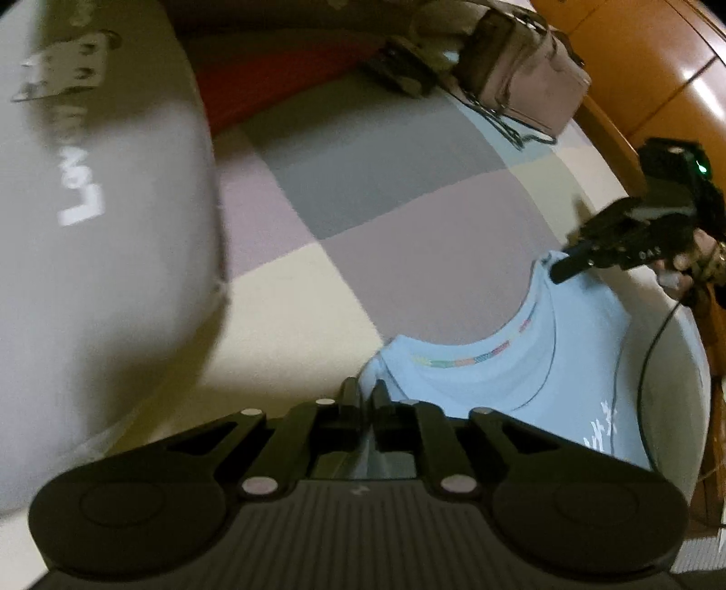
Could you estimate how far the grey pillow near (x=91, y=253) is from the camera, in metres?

0.085 metres

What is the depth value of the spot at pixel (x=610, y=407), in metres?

0.237 metres

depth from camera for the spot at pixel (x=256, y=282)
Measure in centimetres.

16.6 centimetres

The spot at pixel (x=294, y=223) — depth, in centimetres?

18.8 centimetres

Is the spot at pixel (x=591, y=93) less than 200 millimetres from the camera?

no

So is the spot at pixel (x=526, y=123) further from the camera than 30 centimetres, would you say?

yes

